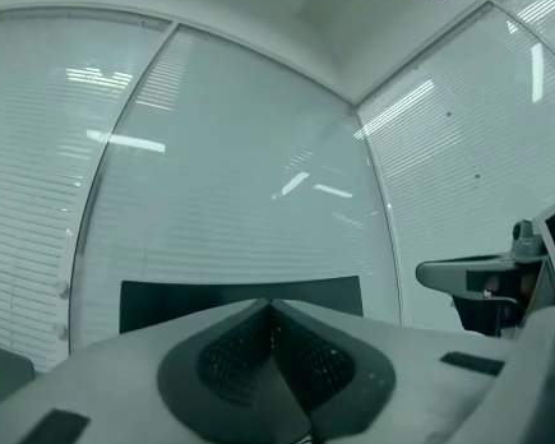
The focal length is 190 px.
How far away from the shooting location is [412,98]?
85.1cm

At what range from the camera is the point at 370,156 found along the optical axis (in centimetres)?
110.5

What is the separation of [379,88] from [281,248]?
1.26 m

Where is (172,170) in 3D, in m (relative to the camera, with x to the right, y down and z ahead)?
(-0.293, -0.142, 0.484)

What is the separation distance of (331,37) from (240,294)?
230.4cm

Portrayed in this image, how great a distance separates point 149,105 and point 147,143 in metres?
0.15

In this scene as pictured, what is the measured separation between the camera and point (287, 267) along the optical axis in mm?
599

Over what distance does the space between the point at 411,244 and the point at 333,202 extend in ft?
1.60

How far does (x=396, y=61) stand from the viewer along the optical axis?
2.956ft

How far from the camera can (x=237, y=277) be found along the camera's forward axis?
1.678 feet

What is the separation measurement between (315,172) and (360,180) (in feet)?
1.05

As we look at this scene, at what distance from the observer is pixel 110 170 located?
0.39 m

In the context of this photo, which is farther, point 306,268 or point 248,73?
point 248,73

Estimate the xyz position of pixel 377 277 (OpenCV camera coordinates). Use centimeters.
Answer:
(45.4, 25.8, 82.0)

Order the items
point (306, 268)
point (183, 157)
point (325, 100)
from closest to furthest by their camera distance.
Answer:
point (183, 157)
point (306, 268)
point (325, 100)

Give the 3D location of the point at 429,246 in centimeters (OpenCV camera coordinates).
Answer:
(72.1, 12.8, 78.8)

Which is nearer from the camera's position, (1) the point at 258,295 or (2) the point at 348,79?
(1) the point at 258,295

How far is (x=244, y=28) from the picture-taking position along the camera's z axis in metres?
0.83

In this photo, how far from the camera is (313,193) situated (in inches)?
29.17

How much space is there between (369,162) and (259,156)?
2.491ft

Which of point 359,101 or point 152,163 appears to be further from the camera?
point 359,101

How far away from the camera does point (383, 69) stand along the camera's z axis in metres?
0.99

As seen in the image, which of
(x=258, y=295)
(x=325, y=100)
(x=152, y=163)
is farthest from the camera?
(x=325, y=100)
